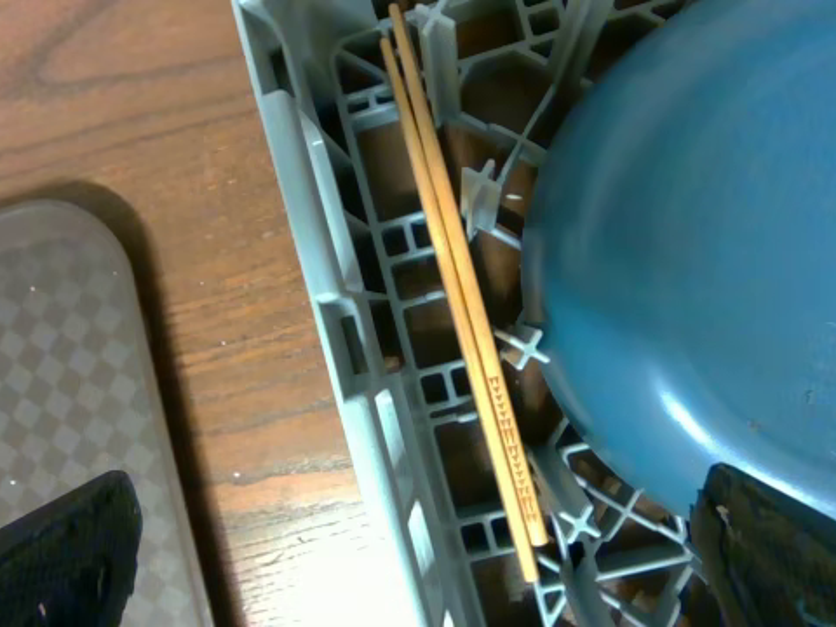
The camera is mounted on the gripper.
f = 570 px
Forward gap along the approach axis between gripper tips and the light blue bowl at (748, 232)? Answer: 8.0 centimetres.
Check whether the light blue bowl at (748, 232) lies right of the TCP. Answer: Yes.
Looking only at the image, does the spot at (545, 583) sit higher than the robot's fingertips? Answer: No.
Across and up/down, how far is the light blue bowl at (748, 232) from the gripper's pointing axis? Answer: Right by 9.4 centimetres, up by 2.6 centimetres.
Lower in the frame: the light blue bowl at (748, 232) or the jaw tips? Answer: The jaw tips.
